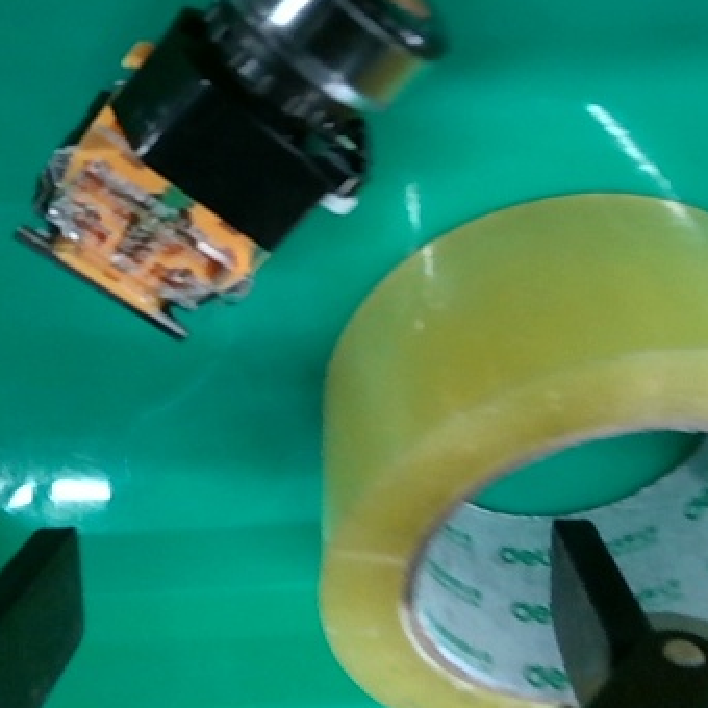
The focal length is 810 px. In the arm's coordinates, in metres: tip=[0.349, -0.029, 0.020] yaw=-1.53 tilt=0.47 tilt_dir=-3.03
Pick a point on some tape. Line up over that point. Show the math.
Tape: at (565, 321)
Where the gripper would land: (320, 541)
Offset right in the picture ≈ 0.042 m
Offset up in the picture ≈ 0.058 m
Picture right, in the arm's axes = (cos(yaw), sin(yaw)) = (cos(-1.53), sin(-1.53)) = (0.041, -0.999)
Picture up, in the arm's axes = (-sin(yaw), cos(yaw)) = (0.999, 0.041)
Move = offset right × picture right + offset up × picture up = 0.042 × (0.041, -0.999) + 0.058 × (0.999, 0.041) = (0.060, -0.040) m
Target = tip + move = (0.349, -0.029) + (0.060, -0.040) = (0.409, -0.069) m
Length of the move = √(0.060² + (-0.040)²) = 0.072 m
Lined up to begin with (within 0.02 m)? 0.072 ≥ 0.02, so no
